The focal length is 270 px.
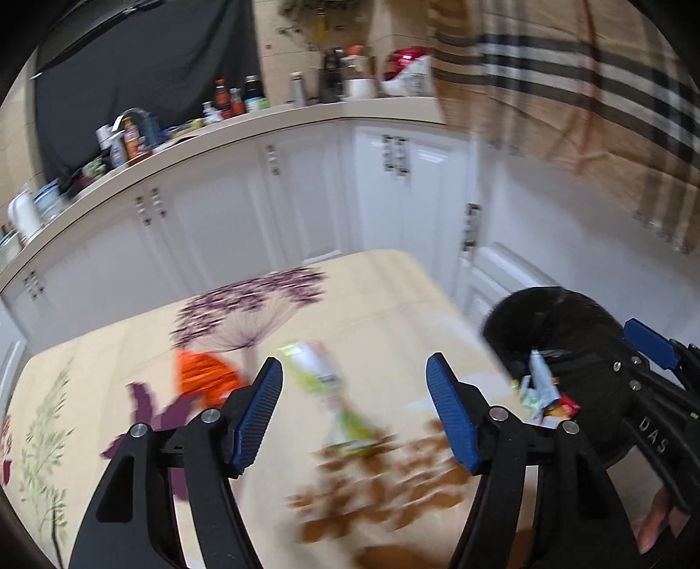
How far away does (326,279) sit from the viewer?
0.268m

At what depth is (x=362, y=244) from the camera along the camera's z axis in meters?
1.220

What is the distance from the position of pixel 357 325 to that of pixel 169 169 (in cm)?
88.7

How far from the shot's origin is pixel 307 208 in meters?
1.001

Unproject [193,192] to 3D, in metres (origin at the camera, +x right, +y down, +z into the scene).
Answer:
(-0.556, -0.351, 0.761)

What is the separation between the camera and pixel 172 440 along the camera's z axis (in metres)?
0.064

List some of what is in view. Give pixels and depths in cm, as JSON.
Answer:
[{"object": "green wrapper", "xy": [315, 367], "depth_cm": 17.2}, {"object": "table", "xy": [393, 297], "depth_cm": 23.7}]

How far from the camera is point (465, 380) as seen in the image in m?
0.167

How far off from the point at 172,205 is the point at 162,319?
731mm

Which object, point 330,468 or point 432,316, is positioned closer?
point 330,468

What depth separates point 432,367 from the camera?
11.1 cm

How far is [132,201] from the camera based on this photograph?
25.76 inches

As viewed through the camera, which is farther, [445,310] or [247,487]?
[445,310]

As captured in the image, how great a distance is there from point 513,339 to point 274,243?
923 mm

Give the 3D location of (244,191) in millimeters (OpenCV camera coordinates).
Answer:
(-389, -365, 849)

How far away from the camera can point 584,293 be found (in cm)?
32.9

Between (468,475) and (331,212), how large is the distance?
1047 millimetres
